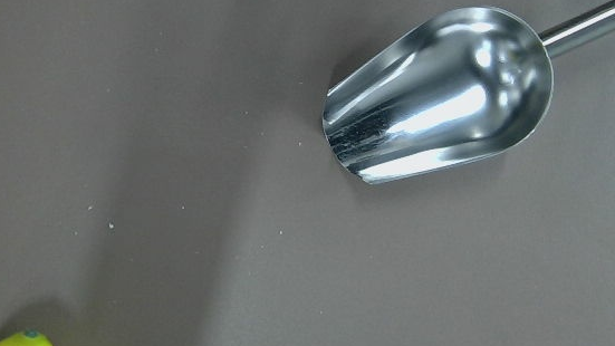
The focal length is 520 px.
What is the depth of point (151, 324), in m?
0.360
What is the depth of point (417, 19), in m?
0.370
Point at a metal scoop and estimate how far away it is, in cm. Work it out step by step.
Pixel: (458, 90)
Edge pixels: (475, 8), (508, 147)
Apparent size = sqrt((508 - 475)^2 + (147 - 8)^2) = 143 px
Real size: about 9.4 cm
Depth = focal length * real size / apparent size = 520 * 9.4 / 143 = 34.2 cm
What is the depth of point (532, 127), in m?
0.329
